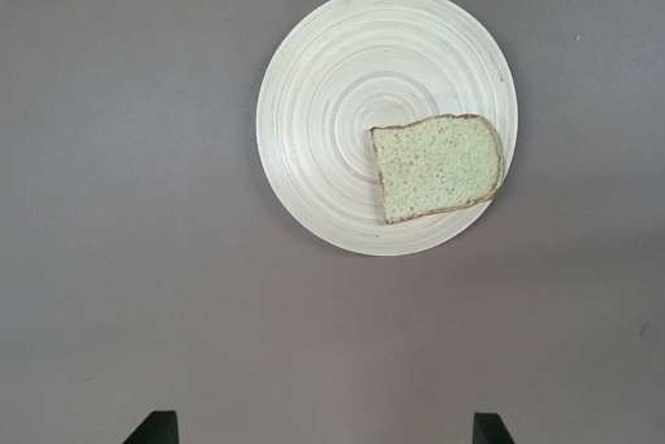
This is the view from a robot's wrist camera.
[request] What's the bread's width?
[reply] 145 millimeters
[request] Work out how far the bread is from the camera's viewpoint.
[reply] 579 millimeters
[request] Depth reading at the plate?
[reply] 598 millimeters
